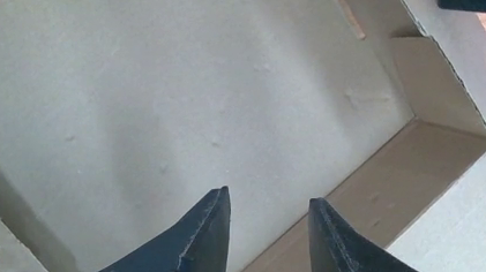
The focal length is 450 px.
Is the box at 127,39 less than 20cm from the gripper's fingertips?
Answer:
yep
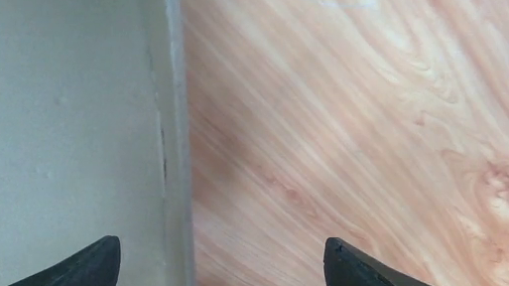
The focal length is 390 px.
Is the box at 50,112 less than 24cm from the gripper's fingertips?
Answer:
yep
